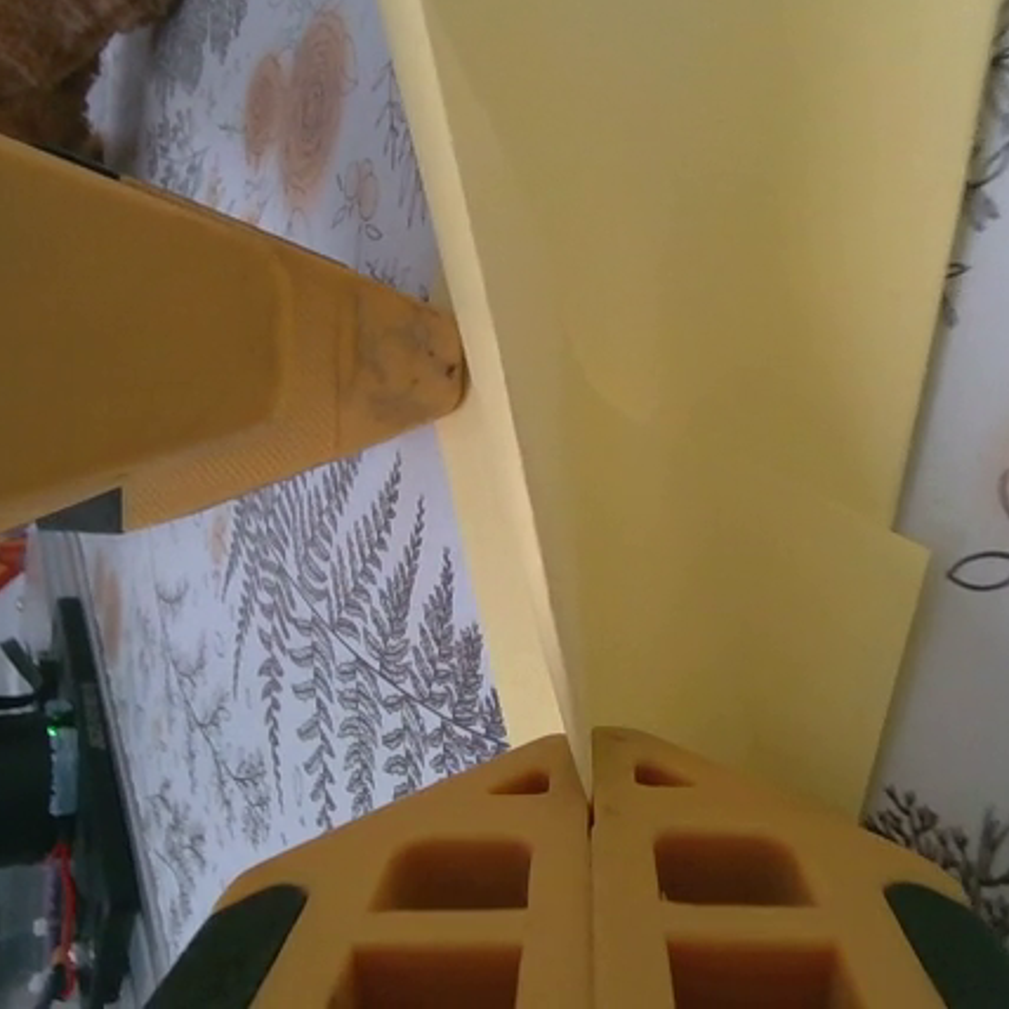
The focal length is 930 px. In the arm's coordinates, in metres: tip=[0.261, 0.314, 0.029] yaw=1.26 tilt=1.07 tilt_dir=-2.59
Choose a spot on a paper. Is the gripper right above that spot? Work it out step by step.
Paper: at (691, 90)
Spot straight below the gripper: (705, 762)
Gap right in the picture ≈ 0.017 m
Gap up in the picture ≈ 0.067 m
Picture right, in the arm's axes = (cos(yaw), sin(yaw)) = (cos(1.26), sin(1.26)) = (0.306, 0.952)
Picture up, in the arm's axes = (-sin(yaw), cos(yaw)) = (-0.952, 0.306)
Move = gap right * picture right + gap up * picture up = 0.017 * (0.306, 0.952) + 0.067 * (-0.952, 0.306) = (-0.059, 0.037) m
Target = tip + move = (0.261, 0.314) + (-0.059, 0.037) = (0.202, 0.351) m
Distance to move = sqrt((-0.059)^2 + 0.037^2) = 0.070 m
Lined up (within 0.02 m)? 0.070 >= 0.02, so no
